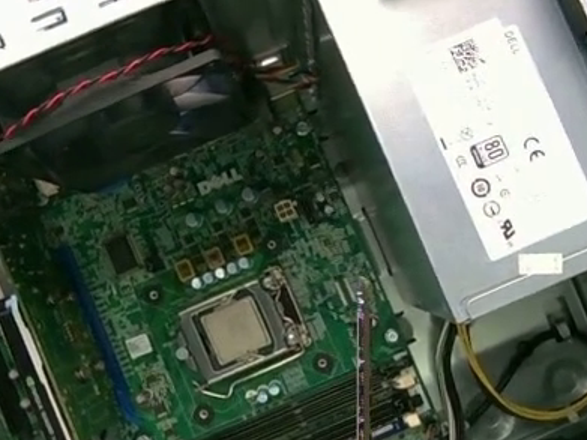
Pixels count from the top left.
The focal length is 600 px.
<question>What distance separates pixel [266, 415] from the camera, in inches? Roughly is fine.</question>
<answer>Maybe 13 inches.</answer>
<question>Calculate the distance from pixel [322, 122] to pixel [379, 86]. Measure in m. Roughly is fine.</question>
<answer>It's about 0.15 metres.</answer>
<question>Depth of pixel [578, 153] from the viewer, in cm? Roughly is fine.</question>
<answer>Its depth is about 20 centimetres.</answer>
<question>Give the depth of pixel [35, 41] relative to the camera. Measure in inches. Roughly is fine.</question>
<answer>Roughly 8 inches from the viewpoint.</answer>
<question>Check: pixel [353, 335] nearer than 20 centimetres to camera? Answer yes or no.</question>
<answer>no</answer>
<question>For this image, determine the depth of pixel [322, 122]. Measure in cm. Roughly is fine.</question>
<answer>Looks like 36 centimetres.</answer>
